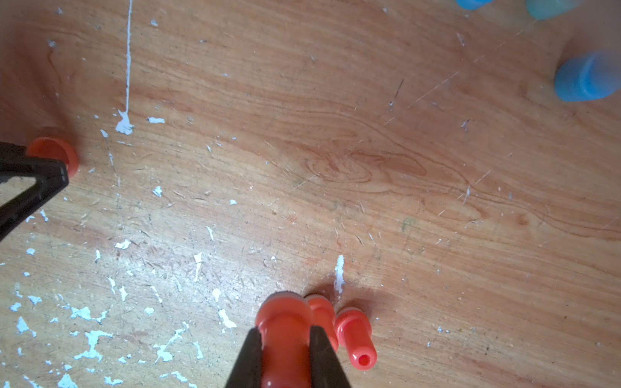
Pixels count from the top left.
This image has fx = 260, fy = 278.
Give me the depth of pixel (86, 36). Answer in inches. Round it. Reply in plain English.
Along the camera's viewing axis, pixel (86, 36) is 6 in out.
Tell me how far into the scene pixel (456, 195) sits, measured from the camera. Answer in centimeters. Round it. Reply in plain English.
From the viewpoint of this photo, pixel (456, 195) is 19 cm away.
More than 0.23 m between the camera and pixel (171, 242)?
no
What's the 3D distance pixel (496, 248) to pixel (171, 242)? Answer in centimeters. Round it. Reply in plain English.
The 3D distance between pixel (496, 248) and pixel (171, 242) comes to 24 cm.
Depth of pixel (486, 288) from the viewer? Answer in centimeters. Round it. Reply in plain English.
In camera coordinates, pixel (486, 288) has a depth of 21 cm.
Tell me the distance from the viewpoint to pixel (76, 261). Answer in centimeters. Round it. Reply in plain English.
Pixel (76, 261) is at a depth of 16 cm.
